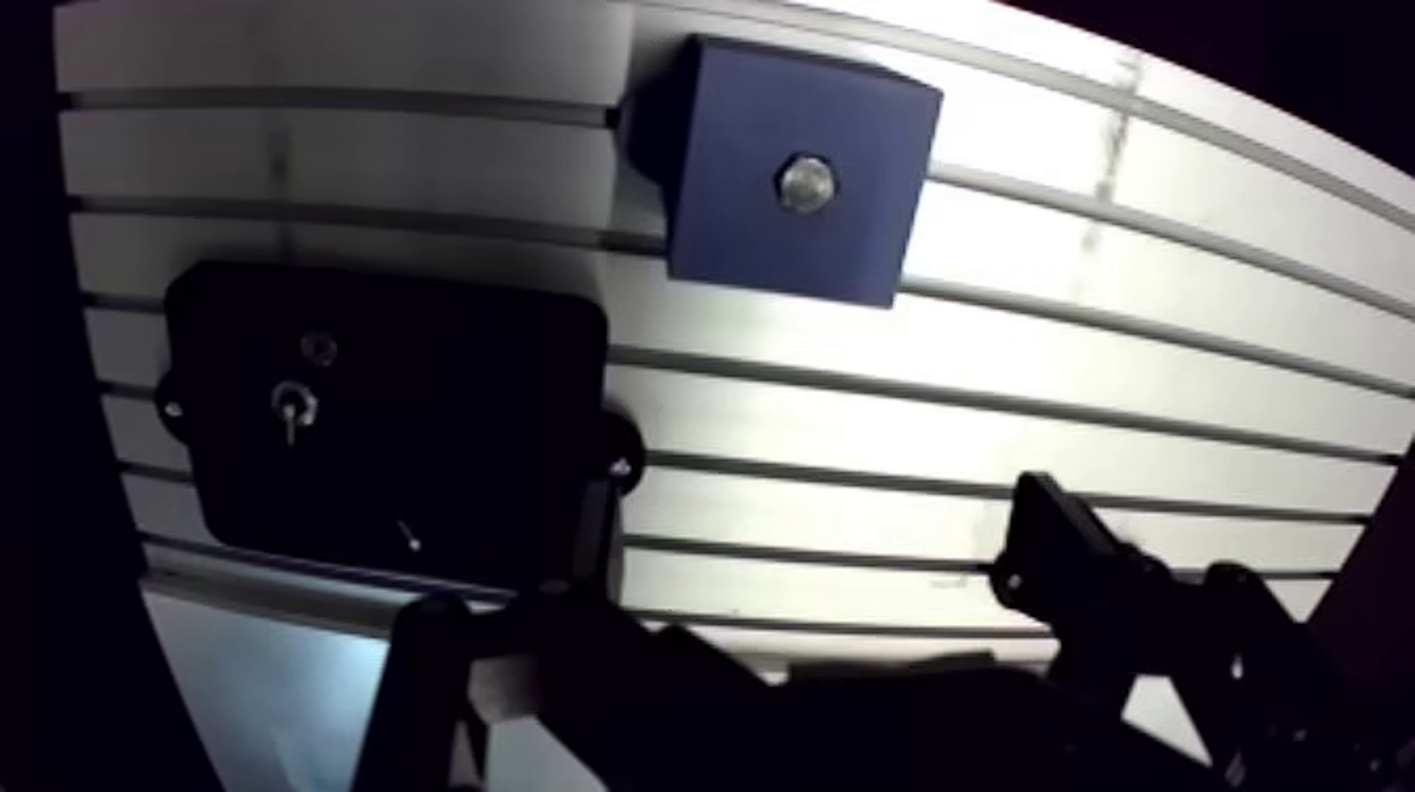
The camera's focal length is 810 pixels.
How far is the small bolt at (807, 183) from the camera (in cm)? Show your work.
Physical size ≈ 1.7 cm
Endpoints: (807, 156), (807, 213)
Size in the image = 213 − 156 = 57 px
Distance from the camera = focal length × physical size ÷ size in the image = 810 × 1.7 ÷ 57 = 24.2 cm
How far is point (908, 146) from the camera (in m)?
0.229
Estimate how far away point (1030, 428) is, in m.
0.364
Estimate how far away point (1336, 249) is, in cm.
31.4
